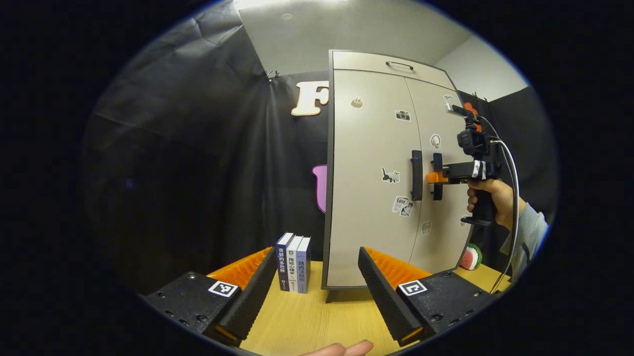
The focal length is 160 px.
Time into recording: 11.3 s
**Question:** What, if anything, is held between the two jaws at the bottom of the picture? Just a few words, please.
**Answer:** Nothing, they're empty

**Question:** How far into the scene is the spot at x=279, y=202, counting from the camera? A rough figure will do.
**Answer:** Roughly 85 cm.

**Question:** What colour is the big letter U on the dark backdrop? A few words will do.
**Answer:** Pinkish purple

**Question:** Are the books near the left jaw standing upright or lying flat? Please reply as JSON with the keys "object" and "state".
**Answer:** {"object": "books", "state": "upright"}

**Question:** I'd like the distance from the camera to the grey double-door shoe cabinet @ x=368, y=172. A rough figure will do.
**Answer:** Roughly 39 cm.

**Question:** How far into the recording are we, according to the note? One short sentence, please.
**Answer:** We are 11.3 seconds into the recording.

